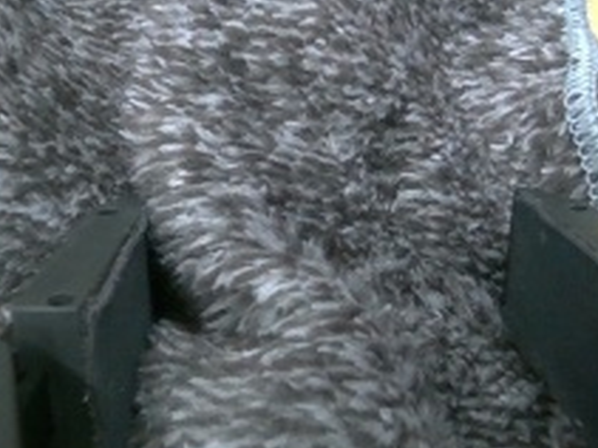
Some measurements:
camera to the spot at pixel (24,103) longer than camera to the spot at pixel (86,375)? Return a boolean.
True

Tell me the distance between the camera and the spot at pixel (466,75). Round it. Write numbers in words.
Twelve centimetres.

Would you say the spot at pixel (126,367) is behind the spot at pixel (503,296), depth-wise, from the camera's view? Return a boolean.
False

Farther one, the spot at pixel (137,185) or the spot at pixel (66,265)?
The spot at pixel (137,185).

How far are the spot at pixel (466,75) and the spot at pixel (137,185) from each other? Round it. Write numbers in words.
Seven centimetres.

